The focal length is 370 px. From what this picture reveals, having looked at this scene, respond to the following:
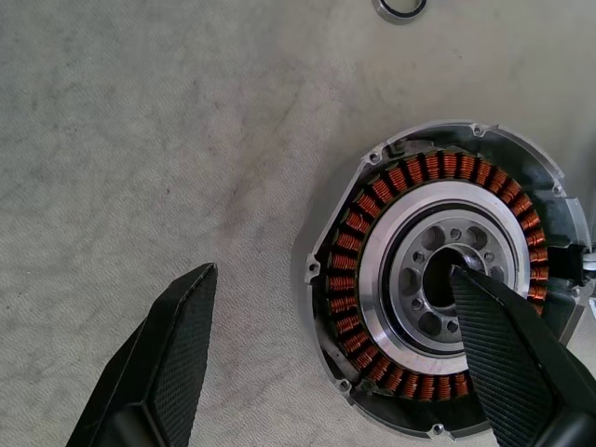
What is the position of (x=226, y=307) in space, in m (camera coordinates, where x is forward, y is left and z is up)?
(0.120, 0.021, -0.028)

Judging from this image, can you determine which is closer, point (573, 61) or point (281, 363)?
point (281, 363)

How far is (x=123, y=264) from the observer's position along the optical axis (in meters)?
0.110

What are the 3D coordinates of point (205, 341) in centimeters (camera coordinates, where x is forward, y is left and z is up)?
(9.0, 2.1, -2.9)

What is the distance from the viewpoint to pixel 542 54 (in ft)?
0.504

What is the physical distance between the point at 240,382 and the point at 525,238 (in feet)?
0.345

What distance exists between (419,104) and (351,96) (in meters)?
0.027

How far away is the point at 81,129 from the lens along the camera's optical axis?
0.108 meters

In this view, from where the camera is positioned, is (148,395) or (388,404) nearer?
(148,395)

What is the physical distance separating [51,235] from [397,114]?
0.391ft

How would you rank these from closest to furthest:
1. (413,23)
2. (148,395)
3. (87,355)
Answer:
(148,395) → (87,355) → (413,23)

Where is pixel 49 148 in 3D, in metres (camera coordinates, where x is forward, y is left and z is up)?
(0.106, 0.070, 0.021)

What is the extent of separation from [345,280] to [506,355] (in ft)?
0.153

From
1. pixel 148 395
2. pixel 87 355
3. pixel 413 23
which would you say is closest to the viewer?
pixel 148 395

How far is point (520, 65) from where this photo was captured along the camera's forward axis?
15.0 centimetres

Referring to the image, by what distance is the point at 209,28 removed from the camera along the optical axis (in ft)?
0.387

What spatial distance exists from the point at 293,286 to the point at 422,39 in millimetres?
103

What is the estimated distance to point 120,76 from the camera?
0.363ft

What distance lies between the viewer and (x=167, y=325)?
72 millimetres

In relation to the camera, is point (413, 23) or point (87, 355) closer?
point (87, 355)

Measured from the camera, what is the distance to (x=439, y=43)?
0.458 ft

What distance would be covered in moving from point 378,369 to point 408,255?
3.6cm

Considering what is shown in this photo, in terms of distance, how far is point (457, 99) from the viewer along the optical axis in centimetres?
14.1
